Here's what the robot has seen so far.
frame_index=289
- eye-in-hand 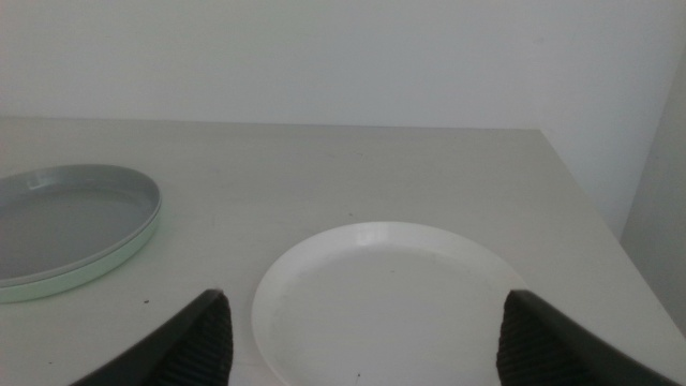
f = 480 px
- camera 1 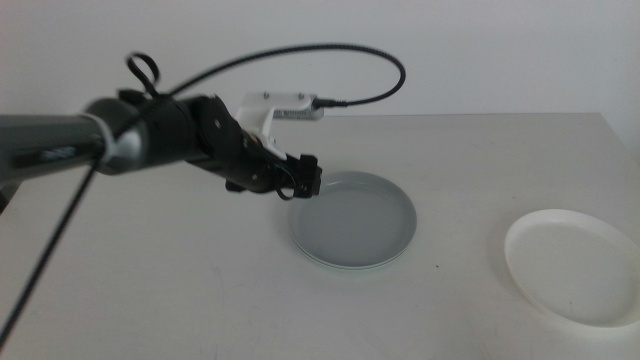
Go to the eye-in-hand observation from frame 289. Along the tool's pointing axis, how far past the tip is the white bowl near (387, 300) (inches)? Around 7.8 inches forward.
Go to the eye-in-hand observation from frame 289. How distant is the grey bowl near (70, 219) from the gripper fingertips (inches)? That's about 16.3 inches.
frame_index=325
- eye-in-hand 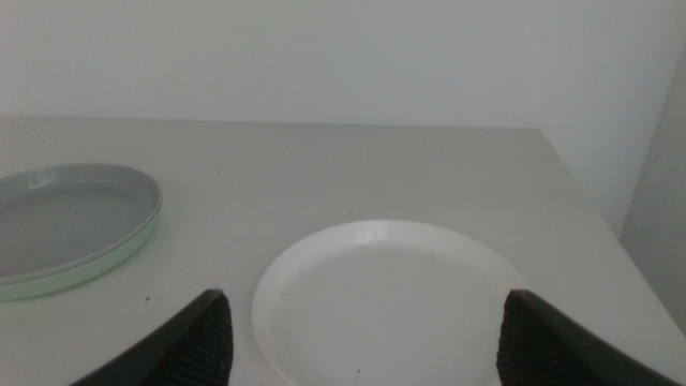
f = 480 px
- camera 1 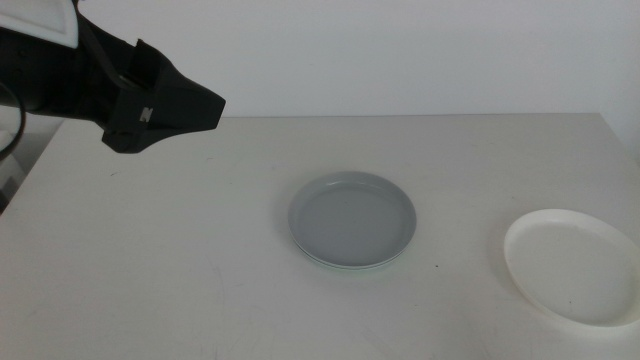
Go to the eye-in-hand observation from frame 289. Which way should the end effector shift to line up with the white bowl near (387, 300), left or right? right
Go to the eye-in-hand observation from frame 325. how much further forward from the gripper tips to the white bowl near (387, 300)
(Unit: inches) The white bowl near (387, 300): 7.8 inches.
